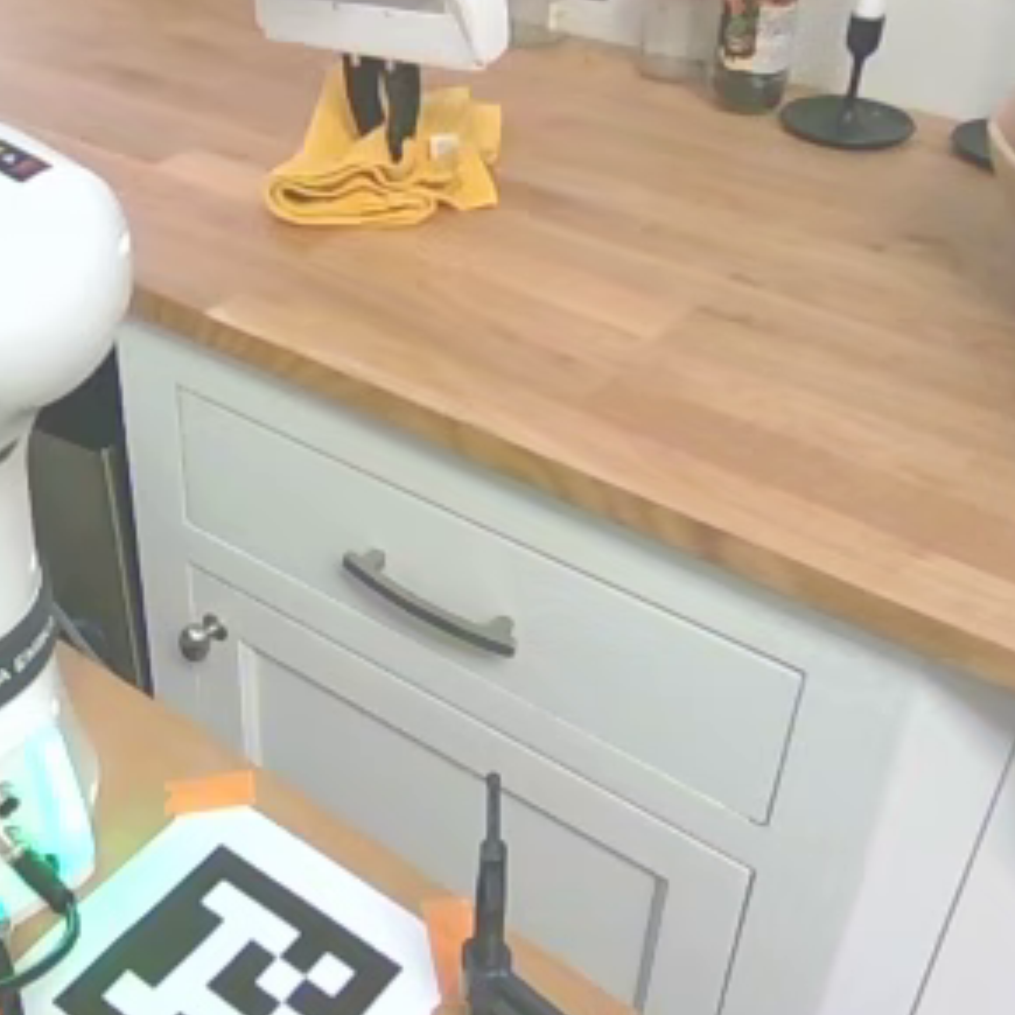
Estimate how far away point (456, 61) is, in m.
0.94
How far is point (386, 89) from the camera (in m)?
1.00
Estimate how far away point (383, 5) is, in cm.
95.3
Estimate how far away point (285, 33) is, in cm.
101.9
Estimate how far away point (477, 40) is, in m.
0.92
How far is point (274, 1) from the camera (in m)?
1.01
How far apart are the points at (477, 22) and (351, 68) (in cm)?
12.8
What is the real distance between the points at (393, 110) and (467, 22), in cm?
11.1
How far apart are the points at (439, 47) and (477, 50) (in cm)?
3.2
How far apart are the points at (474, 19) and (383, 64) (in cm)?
9.8
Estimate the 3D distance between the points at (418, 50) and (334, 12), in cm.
7.2
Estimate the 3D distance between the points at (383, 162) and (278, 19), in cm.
13.2
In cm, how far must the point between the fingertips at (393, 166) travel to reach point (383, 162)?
1.1
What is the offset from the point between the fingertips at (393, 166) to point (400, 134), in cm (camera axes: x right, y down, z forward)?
0.3, -1.9, -3.1
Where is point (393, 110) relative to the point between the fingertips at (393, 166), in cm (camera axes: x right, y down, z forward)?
-0.3, -3.4, -4.6
